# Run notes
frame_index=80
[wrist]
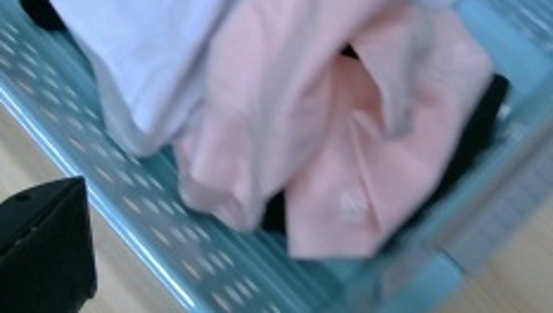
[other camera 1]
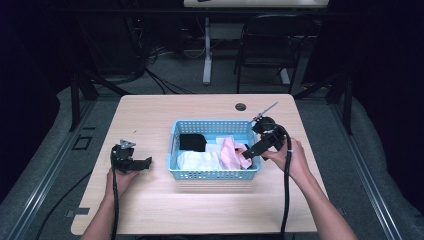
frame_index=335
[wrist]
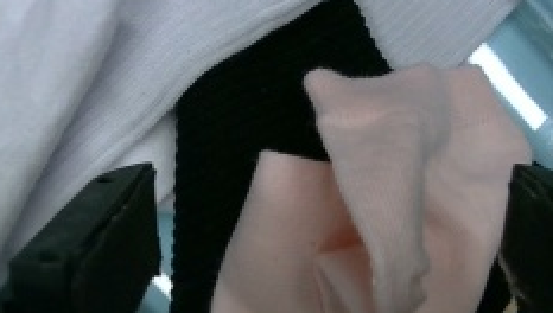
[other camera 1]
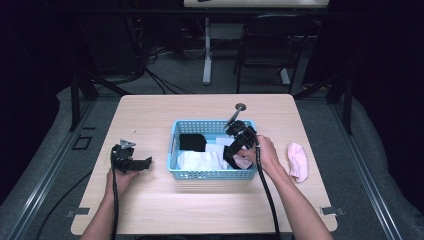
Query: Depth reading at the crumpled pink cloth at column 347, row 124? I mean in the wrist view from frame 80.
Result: ~20.0 cm.
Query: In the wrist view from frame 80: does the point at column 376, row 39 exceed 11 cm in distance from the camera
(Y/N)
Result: Y.
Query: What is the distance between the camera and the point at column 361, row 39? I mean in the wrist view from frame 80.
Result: ~18.3 cm.
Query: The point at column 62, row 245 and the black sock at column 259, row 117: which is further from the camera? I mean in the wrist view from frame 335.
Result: The black sock at column 259, row 117.
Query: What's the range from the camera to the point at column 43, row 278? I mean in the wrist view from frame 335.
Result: ~6.7 cm.
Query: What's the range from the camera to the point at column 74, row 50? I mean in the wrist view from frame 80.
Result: ~26.1 cm.
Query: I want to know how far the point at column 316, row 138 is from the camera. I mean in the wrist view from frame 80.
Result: ~19.5 cm.
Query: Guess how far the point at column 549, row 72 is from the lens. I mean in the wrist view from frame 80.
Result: ~23.1 cm.
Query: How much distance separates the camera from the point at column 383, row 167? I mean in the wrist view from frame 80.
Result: ~20.0 cm.
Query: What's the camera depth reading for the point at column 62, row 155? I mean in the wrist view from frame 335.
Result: ~13.7 cm.
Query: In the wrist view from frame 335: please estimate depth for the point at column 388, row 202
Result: ~9.9 cm.
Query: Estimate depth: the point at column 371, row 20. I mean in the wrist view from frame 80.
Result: ~18.5 cm.
